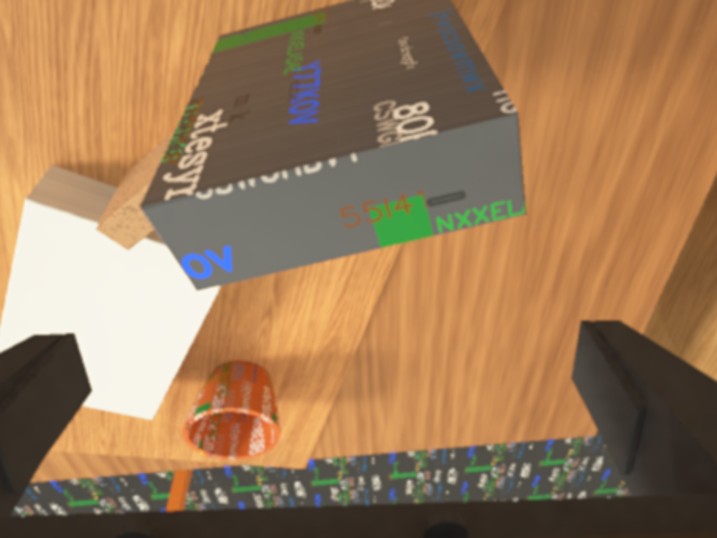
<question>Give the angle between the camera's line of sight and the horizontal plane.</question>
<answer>47°</answer>
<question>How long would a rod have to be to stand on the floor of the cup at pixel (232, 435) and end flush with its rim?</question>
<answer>5 centimetres</answer>
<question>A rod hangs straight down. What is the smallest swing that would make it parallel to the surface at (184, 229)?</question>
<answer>90°</answer>
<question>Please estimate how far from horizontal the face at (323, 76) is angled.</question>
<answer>90°</answer>
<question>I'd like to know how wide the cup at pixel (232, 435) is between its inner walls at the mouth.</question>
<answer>6 centimetres</answer>
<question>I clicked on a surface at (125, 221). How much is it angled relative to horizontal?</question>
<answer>0°</answer>
